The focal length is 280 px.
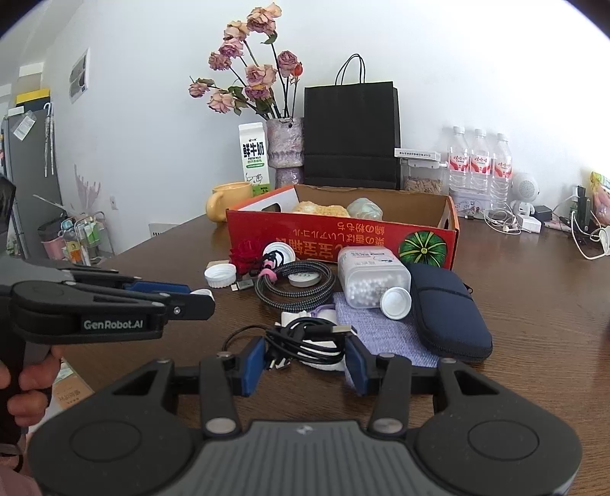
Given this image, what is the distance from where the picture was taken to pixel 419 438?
4.9cm

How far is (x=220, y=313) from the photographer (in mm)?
291

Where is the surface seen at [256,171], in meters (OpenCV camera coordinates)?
(-0.140, -0.291, 0.751)

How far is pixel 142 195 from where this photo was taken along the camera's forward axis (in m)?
1.258

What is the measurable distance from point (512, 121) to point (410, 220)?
0.471 m

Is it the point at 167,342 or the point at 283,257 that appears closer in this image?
the point at 167,342

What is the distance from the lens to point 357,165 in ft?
2.225

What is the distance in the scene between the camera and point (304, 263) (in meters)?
0.340

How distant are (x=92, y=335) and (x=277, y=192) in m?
0.471

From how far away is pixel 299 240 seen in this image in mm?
376

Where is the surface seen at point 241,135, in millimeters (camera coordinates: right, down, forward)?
(-176, -386, 702)

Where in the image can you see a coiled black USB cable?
(305, 340)

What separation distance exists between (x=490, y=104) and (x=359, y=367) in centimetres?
80.8

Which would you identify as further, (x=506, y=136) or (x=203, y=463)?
(x=506, y=136)

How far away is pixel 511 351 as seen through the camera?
0.204 metres

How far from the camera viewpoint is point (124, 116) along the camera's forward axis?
109.8cm

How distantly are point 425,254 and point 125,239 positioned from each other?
173.6 centimetres

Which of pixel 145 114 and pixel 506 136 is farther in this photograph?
pixel 145 114
